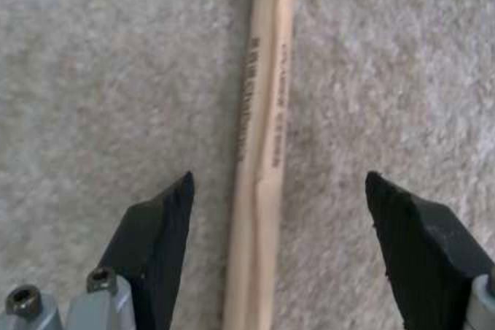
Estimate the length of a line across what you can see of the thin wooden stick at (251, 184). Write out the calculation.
Actual span ≈ 1.7 cm
Opposite edges: (234, 183), (282, 187)
Span in pixels = √((282 - 234)² + (187 - 183)²) = 48 px
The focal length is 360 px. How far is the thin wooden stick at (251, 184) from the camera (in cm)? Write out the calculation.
Depth = focal length × actual span / span in pixels = 360 × 1.7 / 48 = 12.8 cm
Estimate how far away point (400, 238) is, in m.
0.10
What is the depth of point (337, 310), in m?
0.13
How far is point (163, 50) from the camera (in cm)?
12.9
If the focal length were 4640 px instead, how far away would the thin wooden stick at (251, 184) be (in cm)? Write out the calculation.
Depth = focal length × actual span / span in pixels = 4640 × 1.7 / 48 = 164.3 cm
